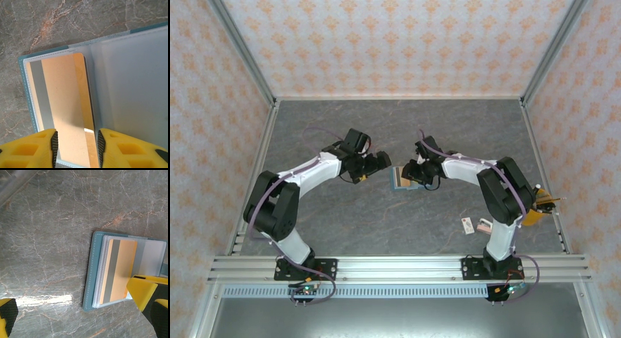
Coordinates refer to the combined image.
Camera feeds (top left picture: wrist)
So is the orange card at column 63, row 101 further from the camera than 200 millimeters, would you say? Nope
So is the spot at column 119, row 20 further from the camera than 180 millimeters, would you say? Nope
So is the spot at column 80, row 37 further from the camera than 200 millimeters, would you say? Nope
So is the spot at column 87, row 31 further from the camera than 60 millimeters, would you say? Yep
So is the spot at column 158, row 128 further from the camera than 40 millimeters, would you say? Yep
